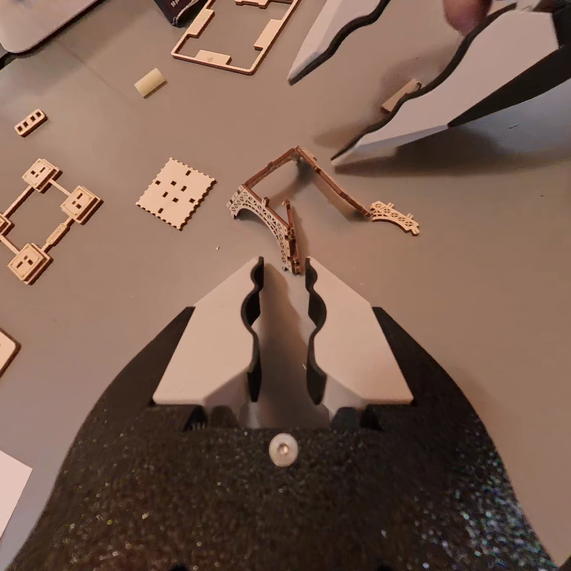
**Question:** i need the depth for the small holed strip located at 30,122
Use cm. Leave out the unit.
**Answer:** 22.8

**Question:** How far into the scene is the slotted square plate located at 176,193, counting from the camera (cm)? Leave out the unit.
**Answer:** 18.1

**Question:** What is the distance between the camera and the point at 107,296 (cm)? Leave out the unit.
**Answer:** 17.0

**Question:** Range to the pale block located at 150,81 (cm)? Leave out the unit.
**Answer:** 21.1

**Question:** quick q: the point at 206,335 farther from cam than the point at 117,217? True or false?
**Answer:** False

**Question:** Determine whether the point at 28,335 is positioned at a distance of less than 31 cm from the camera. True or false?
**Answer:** True

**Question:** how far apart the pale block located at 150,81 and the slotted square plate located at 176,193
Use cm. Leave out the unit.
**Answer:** 11.9

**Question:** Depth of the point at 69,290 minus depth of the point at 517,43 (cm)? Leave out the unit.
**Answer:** 7.7

